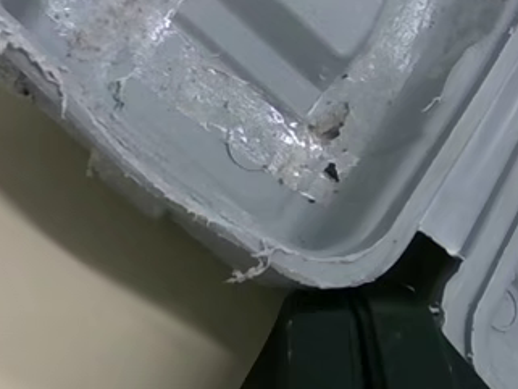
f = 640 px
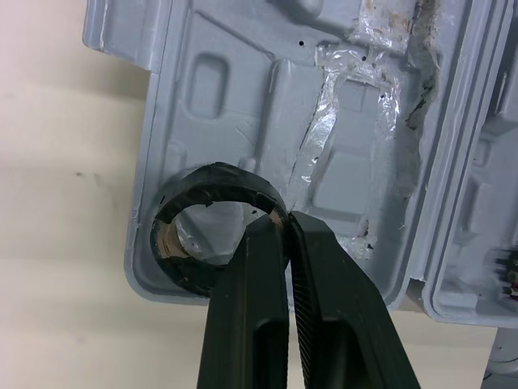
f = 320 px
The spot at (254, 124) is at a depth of 13.2 centimeters.
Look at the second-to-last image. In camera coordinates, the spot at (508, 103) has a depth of 10.3 centimeters.
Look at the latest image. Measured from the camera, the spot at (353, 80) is 14.0 centimeters away.
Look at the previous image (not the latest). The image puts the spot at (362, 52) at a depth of 10.9 centimeters.
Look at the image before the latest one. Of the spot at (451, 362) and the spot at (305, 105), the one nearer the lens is the spot at (451, 362).
